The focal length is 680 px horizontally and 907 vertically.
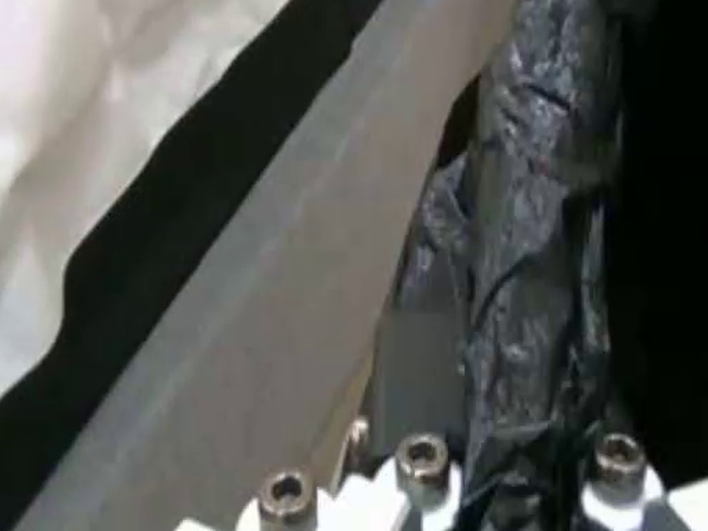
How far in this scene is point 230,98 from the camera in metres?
0.445

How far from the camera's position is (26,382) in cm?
34.2

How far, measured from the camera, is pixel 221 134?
17.56 inches

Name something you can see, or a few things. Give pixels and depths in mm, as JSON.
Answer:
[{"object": "bag", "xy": [539, 356], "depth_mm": 100}]

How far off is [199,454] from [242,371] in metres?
0.050

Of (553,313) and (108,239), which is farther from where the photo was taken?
(108,239)

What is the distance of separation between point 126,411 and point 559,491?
345 millimetres

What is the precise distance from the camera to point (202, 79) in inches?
14.53

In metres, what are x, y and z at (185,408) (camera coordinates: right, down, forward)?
(-0.102, 0.066, 0.420)

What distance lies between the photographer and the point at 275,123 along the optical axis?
0.504m

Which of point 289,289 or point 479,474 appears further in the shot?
point 289,289

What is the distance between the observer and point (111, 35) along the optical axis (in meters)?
0.296

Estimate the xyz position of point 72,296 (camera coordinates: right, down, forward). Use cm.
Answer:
(-14.3, 1.2, 35.8)

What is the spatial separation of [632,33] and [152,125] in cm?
26.7

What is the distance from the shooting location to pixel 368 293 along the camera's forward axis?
600mm

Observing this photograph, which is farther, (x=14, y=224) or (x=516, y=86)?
(x=14, y=224)

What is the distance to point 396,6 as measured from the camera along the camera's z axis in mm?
628
